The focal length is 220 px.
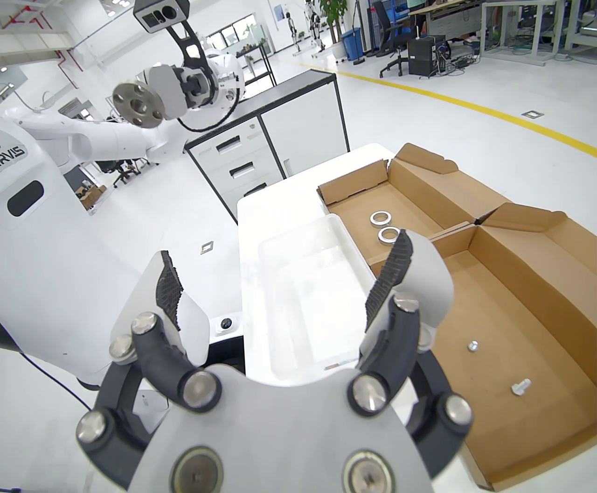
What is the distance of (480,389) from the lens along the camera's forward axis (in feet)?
0.943

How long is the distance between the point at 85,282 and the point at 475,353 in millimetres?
629

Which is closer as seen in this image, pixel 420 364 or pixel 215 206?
pixel 420 364

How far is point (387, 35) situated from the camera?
3.430 metres

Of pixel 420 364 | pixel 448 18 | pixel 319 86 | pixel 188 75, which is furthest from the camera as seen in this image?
pixel 448 18

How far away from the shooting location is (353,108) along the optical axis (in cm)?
297.9

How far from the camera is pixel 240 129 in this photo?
1.012 m

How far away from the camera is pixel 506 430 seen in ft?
0.810

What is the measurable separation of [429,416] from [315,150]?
3.877 feet

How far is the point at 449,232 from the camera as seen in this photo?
0.405 m

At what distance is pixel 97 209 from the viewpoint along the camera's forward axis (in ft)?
13.904

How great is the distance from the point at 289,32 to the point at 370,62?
2373 mm

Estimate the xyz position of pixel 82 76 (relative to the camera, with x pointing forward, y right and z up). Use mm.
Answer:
(4914, -4760, 3820)

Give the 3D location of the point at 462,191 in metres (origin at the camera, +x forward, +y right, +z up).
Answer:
(0.496, 0.408, 0.109)

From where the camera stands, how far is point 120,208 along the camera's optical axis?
3685mm

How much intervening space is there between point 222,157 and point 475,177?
1.645 metres

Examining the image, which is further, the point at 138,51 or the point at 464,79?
the point at 138,51
